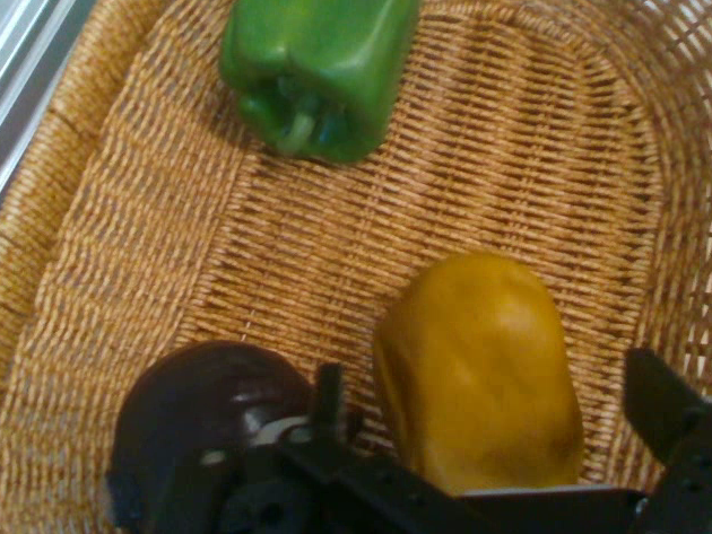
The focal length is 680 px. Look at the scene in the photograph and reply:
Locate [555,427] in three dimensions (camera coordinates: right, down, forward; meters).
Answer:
(0.053, 0.043, 0.183)

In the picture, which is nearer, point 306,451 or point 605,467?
point 306,451

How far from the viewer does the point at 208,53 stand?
0.284 metres

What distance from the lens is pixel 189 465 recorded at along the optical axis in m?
0.122

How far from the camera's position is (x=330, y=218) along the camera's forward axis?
0.926 ft

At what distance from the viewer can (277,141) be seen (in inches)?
10.76

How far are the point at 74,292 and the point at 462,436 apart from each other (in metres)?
0.152

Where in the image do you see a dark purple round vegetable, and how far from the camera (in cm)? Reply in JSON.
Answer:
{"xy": [203, 421], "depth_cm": 17.7}

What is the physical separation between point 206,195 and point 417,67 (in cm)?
10.6

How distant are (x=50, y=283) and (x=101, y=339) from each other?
0.028 meters

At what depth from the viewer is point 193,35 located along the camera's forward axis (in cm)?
27.9

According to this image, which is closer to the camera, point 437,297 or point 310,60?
point 437,297

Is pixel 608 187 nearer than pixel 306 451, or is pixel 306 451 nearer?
pixel 306 451

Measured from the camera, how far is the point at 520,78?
28.9 centimetres

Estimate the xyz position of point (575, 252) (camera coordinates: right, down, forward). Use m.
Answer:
(0.085, -0.006, 0.265)

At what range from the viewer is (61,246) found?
0.812ft

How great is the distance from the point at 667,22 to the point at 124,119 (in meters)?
0.215

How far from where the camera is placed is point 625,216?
266 millimetres

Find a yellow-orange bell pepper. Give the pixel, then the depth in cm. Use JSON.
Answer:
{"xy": [482, 369], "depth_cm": 18.6}
